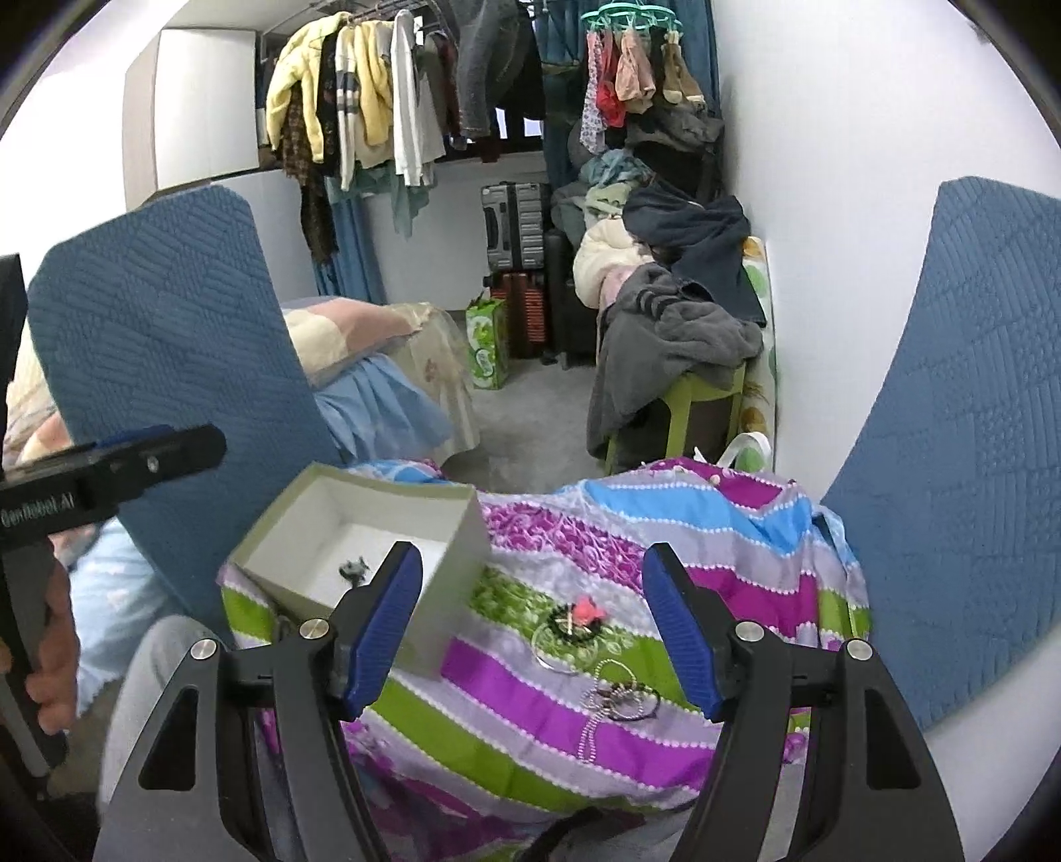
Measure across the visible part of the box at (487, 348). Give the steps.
True size ≈ 37.6 cm
Opposite edges: (485, 299), (490, 388)
Size in pixels = √((490 - 485)² + (388 - 299)²) = 89 px
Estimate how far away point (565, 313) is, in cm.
166.7
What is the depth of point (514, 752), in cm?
28.2
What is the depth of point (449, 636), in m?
0.376
